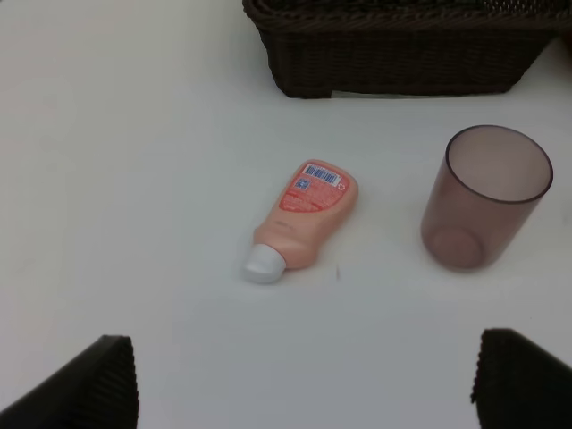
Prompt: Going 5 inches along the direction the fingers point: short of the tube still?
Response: yes

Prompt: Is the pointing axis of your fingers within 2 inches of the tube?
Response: no

